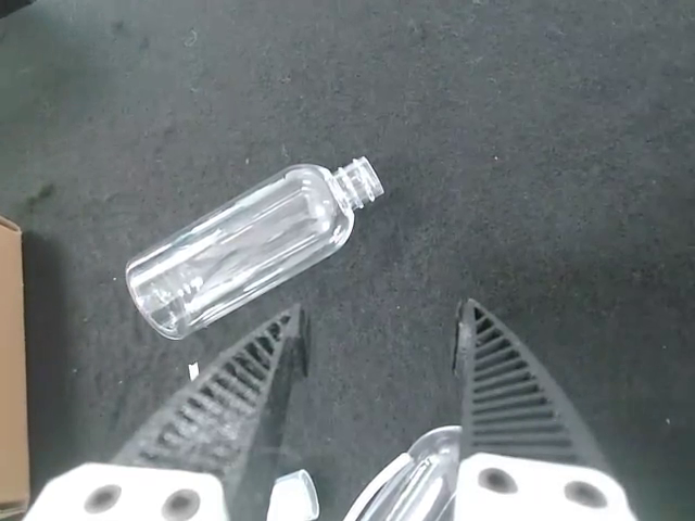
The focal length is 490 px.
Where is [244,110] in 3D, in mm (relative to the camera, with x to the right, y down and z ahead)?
(-54, -80, 276)

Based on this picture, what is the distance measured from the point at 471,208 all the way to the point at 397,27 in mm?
118

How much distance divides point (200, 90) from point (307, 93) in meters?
0.069

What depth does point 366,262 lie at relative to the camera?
0.223 meters

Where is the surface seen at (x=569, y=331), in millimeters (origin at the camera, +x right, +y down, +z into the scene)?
(88, 30, 192)

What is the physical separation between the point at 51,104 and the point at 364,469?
0.978 feet

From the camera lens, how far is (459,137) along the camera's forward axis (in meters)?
0.235

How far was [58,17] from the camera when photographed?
0.357 m

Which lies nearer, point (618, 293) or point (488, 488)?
point (488, 488)

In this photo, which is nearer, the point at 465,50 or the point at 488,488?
the point at 488,488

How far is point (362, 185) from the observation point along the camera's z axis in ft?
0.674

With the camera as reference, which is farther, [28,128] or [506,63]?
[28,128]

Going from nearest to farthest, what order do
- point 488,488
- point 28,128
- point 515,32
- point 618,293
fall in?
point 488,488 → point 618,293 → point 515,32 → point 28,128

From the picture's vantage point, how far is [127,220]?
10.59 inches

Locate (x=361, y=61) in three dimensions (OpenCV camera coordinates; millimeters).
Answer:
(10, -104, 268)

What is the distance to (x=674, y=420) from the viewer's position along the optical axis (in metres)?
0.173

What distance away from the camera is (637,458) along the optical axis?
17.1 cm

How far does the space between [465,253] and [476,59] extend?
106 millimetres

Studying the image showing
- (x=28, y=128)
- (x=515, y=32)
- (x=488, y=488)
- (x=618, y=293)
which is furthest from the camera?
(x=28, y=128)

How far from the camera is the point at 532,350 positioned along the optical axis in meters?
0.192

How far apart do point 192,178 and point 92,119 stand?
0.093 m

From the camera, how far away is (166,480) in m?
0.077

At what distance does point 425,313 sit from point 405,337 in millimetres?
13
